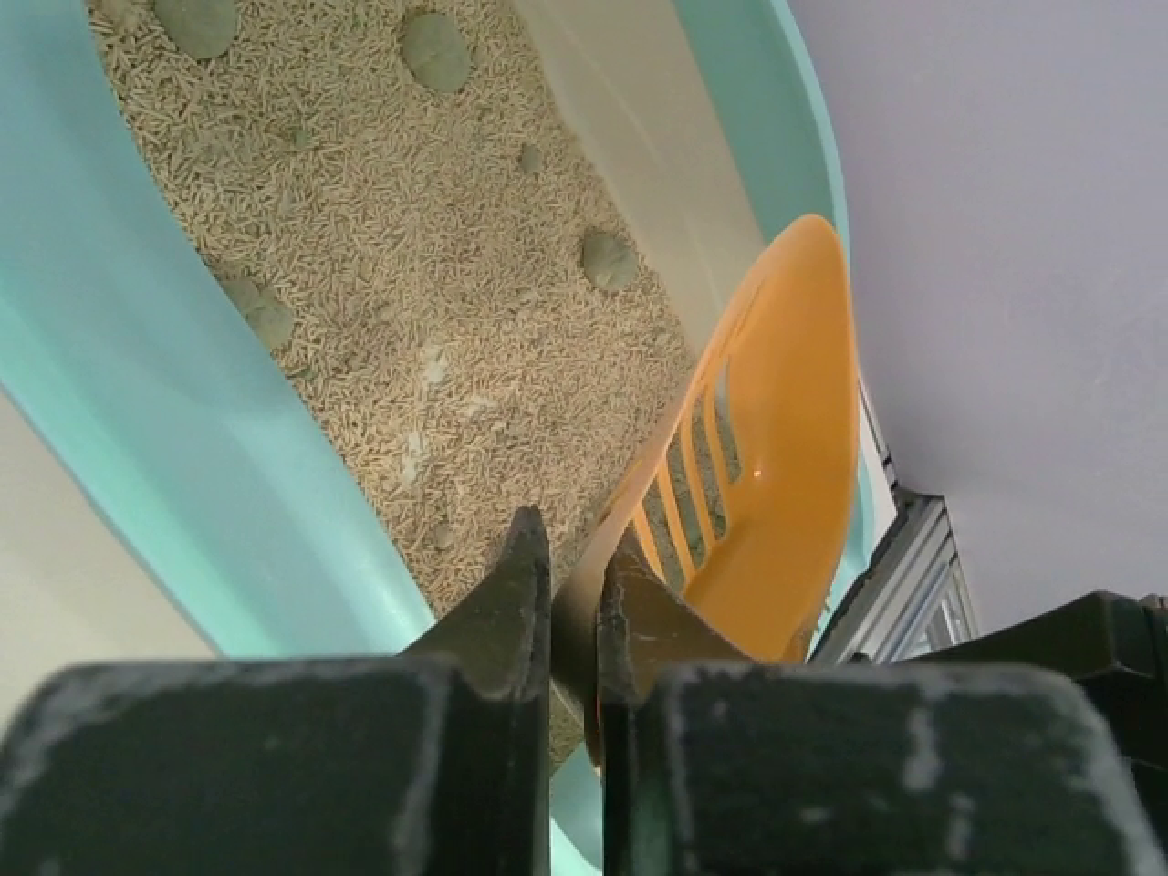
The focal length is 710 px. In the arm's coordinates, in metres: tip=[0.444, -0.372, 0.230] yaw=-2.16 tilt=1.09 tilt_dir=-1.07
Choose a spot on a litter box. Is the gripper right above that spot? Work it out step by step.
Litter box: at (132, 365)
Spot straight below the gripper: (268, 495)
Gap right in the image ≈ -0.070 m
Gap up in the image ≈ 0.036 m
Image right, in the arm's axes = (cos(yaw), sin(yaw)) = (cos(-2.16), sin(-2.16)) = (-0.556, -0.831)
Image up, in the arm's axes = (-sin(yaw), cos(yaw)) = (0.831, -0.556)
Move = gap right * image right + gap up * image up = -0.070 * (-0.556, -0.831) + 0.036 * (0.831, -0.556) = (0.069, 0.038) m
Goal = tip + move = (0.444, -0.372) + (0.069, 0.038) = (0.513, -0.334) m
Length of the move = sqrt(0.069^2 + 0.038^2) = 0.079 m
Lined up (within 0.02 m)? 0.079 >= 0.02, so no
